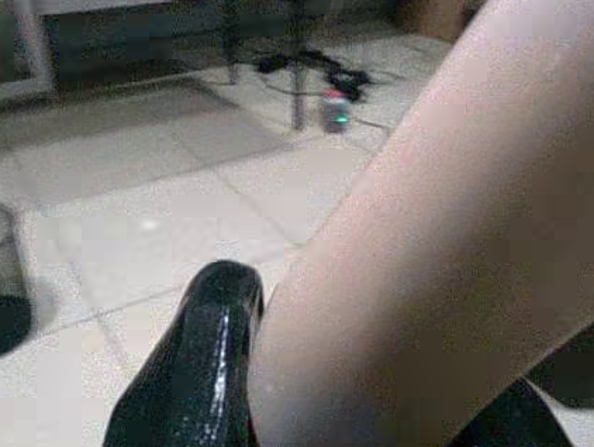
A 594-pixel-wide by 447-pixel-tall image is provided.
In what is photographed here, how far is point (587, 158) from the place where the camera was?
6.5 centimetres

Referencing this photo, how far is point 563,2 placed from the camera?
6.3 centimetres

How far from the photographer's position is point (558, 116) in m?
0.065

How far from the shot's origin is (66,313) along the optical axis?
1165 mm

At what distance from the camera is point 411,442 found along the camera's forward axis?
0.059 m

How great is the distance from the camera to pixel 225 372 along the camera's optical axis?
57mm

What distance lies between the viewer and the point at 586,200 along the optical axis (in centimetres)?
6.7

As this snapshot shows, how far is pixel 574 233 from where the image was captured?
0.069 metres

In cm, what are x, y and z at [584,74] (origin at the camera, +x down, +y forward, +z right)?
(-1.6, 6.2, 3.0)

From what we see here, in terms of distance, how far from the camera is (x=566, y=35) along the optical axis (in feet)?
0.207
